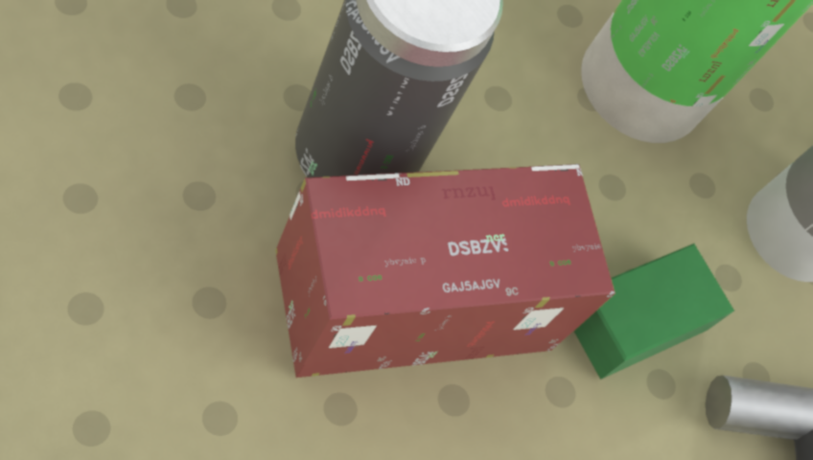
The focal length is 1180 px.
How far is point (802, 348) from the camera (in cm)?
62.5
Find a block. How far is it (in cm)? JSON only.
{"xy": [653, 310], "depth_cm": 57.3}
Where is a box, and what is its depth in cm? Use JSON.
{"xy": [438, 266], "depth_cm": 49.9}
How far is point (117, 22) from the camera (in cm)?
59.8
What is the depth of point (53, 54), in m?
0.581
